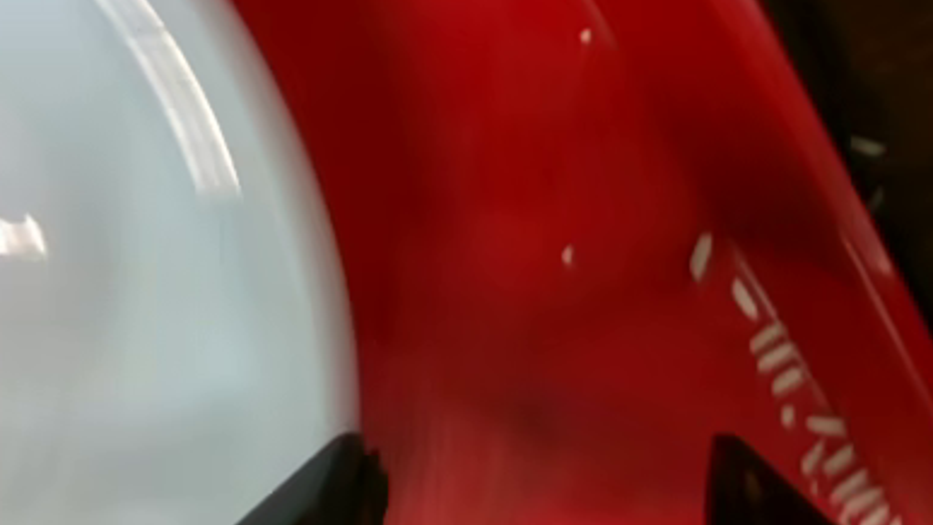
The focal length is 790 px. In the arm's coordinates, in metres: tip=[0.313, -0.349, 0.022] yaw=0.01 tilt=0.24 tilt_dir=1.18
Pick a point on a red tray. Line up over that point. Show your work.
Red tray: at (620, 275)
Spot straight below the gripper: (520, 372)
Gap right in the image ≈ 0.015 m
Gap up in the image ≈ 0.017 m
Image right, in the arm's axes = (cos(yaw), sin(yaw)) = (cos(0.01), sin(0.01)) = (1.000, 0.010)
Image up, in the arm's axes = (-sin(yaw), cos(yaw)) = (-0.010, 1.000)
Move = gap right × image right + gap up × image up = 0.015 × (1.000, 0.010) + 0.017 × (-0.010, 1.000) = (0.015, 0.017) m
Goal = tip + move = (0.313, -0.349) + (0.015, 0.017) = (0.328, -0.332) m
Length of the move = √(0.015² + 0.017²) = 0.023 m
Lined up before the move (within 0.02 m)? 0.023 ≥ 0.02, so no
